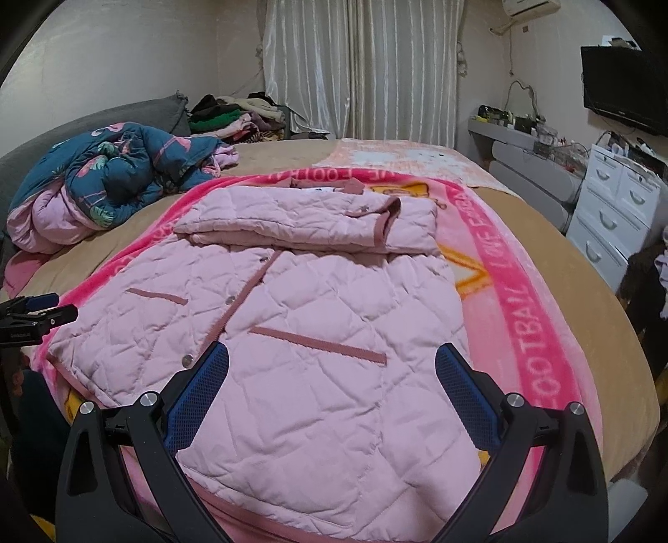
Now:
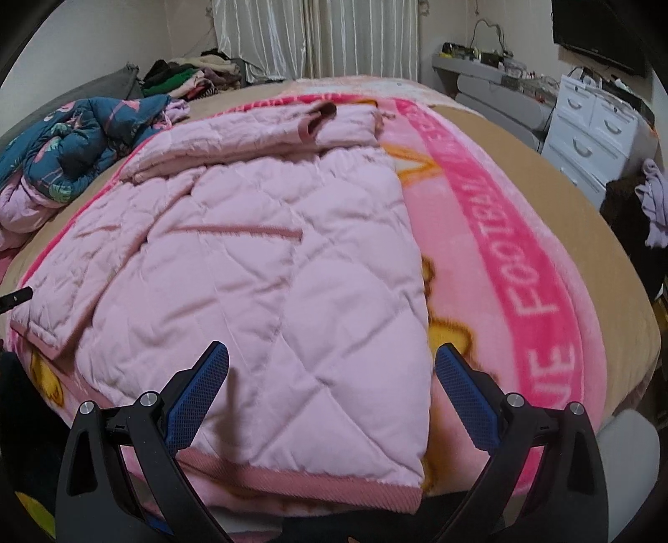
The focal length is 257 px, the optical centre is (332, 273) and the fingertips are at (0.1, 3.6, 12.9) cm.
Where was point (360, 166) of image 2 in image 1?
[427, 281]
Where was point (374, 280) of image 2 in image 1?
[446, 408]
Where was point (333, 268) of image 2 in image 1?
[417, 398]
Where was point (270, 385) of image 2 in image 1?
[373, 487]
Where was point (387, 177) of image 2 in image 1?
[452, 298]
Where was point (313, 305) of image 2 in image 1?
[404, 429]
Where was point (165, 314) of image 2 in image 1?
[277, 429]
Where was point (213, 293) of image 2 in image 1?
[319, 413]
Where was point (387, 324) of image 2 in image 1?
[454, 443]
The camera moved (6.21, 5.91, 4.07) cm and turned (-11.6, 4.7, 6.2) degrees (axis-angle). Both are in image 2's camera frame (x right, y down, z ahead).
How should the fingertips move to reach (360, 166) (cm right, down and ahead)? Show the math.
In image 1: (427, 281)
Lens distortion: too large to triangulate
Depth by eye ≈ 27.8 cm
Right of the camera ≈ 3.4 cm
Down from the camera ≈ -12.5 cm
Offset = (right, down, depth) - fingertips = (3.4, -12.5, 27.8) - (0.1, 3.6, 12.9) = (3.3, -16.1, 14.9) cm
If I closed now, would that point be between the fingertips? no
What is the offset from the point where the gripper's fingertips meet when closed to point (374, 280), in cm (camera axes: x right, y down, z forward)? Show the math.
In image 1: (446, 408)
Lens distortion: too large to triangulate
Depth by eye ≈ 16.0 cm
Right of the camera = (x - centre x) · depth / focal length = (374 - 332) · 16.0 / 257 = 2.6 cm
Down from the camera = (y - centre y) · depth / focal length = (280 - 273) · 16.0 / 257 = 0.4 cm
Offset = (right, down, depth) - fingertips = (2.6, 0.4, 16.0) - (0.1, 3.6, 12.9) = (2.5, -3.2, 3.1) cm
If I closed now, would that point be between the fingertips? no
